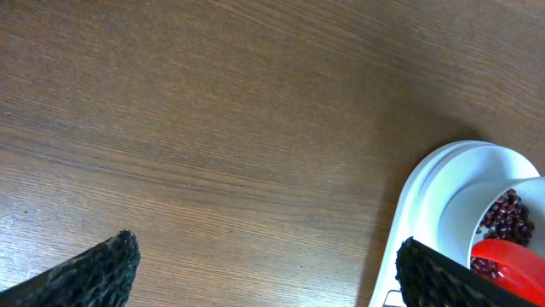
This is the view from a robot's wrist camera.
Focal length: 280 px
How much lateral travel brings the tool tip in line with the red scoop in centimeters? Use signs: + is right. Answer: 18.0
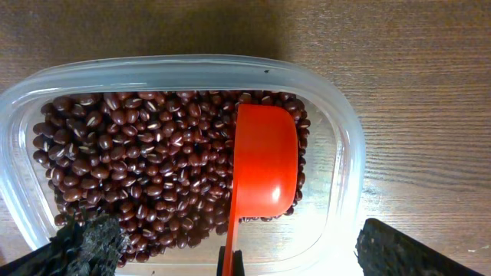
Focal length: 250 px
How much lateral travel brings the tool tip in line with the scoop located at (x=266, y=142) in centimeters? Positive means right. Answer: 1.0
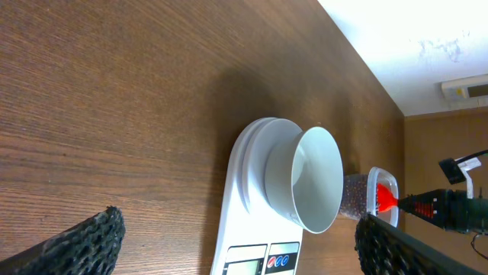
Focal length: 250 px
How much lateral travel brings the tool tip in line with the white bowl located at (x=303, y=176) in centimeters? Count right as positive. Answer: 8.0
